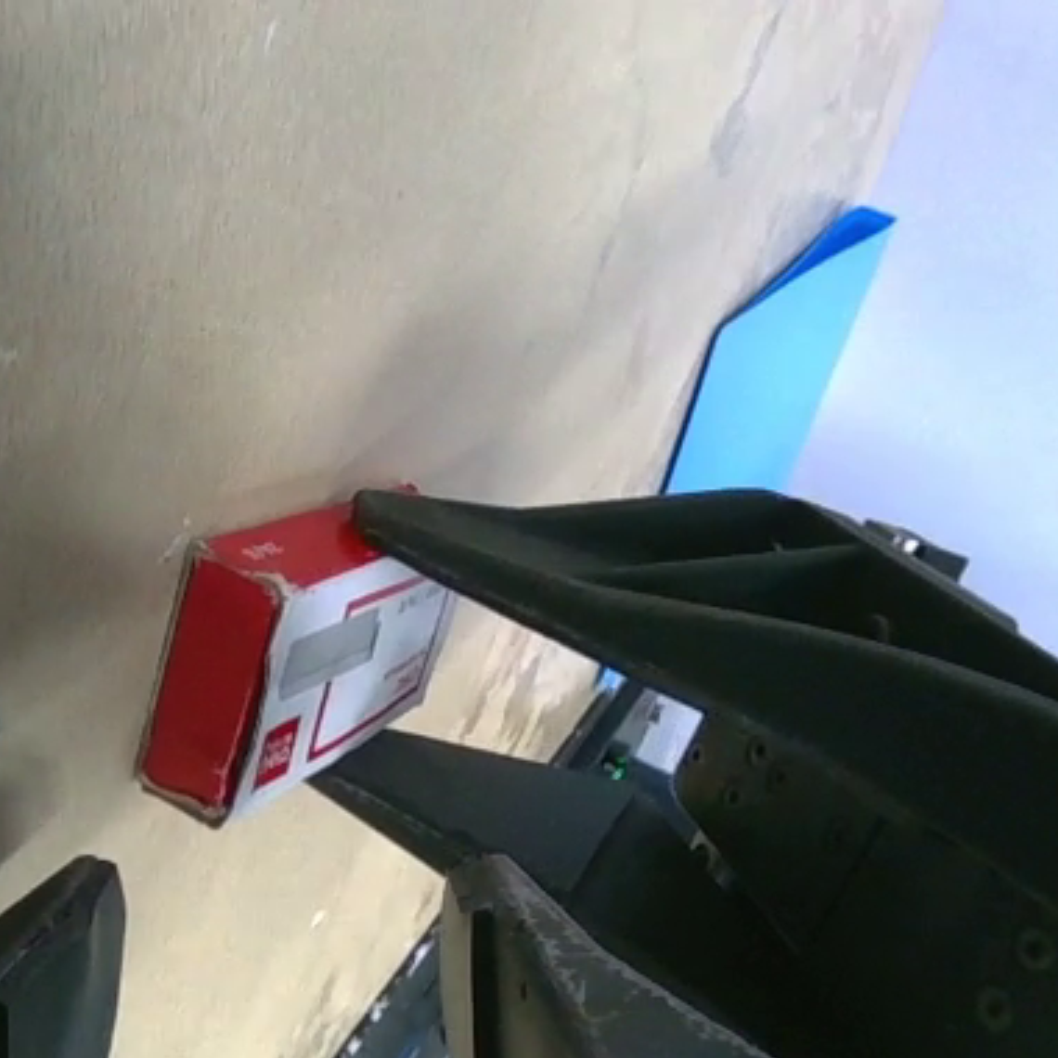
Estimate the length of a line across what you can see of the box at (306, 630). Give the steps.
Actual size ≈ 4.6 cm
Edge pixels: (266, 801), (336, 506)
Size in pixels = √((336 - 266)² + (801 - 506)²) = 303 px
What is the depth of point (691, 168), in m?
0.295
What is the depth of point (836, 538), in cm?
19.2
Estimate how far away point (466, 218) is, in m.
0.190
